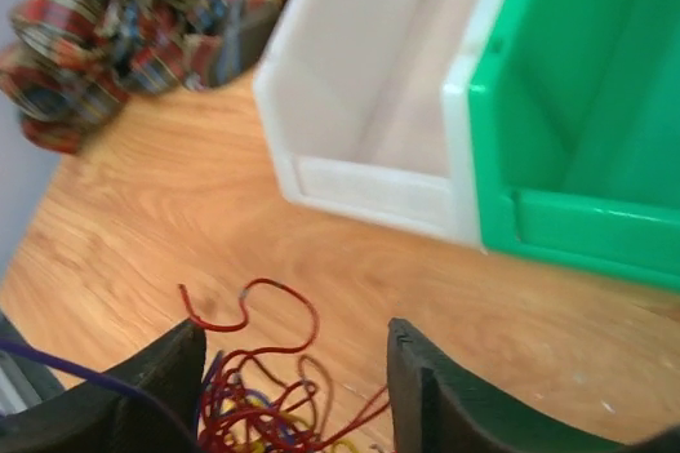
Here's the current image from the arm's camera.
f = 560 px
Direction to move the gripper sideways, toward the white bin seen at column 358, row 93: right.
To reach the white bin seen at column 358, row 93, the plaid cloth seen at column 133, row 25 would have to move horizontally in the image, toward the right.
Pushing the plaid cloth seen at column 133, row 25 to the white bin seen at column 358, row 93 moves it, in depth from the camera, closer
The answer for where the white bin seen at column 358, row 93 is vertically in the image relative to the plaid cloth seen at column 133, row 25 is down.
